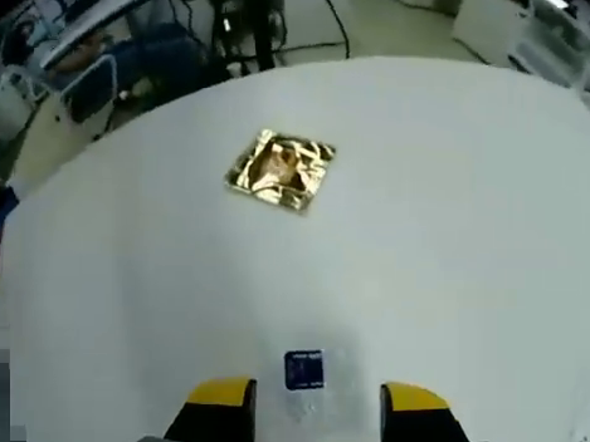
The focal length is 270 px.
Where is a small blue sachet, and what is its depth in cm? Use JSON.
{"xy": [303, 369], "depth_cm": 13.9}
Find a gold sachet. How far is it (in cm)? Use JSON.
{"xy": [281, 171], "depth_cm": 17.8}
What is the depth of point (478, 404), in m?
0.13
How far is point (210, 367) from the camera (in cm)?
14.0
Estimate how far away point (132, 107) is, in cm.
105.0
